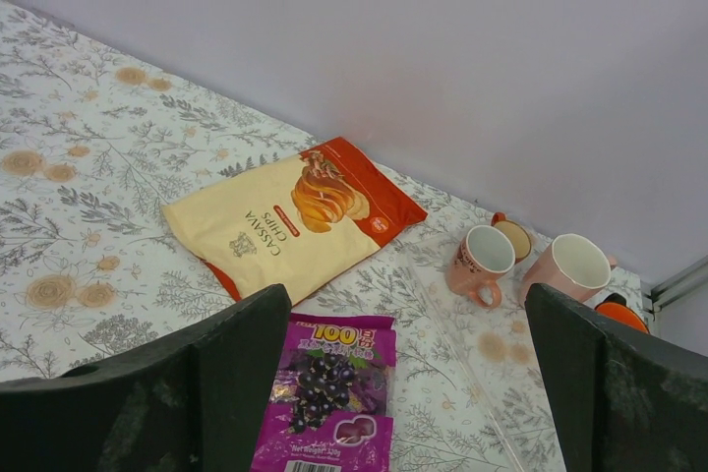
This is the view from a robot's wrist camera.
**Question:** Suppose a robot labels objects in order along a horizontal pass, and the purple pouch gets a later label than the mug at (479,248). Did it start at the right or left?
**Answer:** Right.

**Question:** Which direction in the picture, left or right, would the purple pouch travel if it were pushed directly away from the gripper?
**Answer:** Left.

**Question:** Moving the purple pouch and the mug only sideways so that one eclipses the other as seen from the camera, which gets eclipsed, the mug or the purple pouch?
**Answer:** The mug.

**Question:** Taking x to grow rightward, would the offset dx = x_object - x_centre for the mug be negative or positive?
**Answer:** Positive.

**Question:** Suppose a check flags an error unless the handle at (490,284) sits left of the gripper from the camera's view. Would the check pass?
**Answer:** No.

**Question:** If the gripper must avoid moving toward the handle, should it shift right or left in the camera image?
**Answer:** Left.

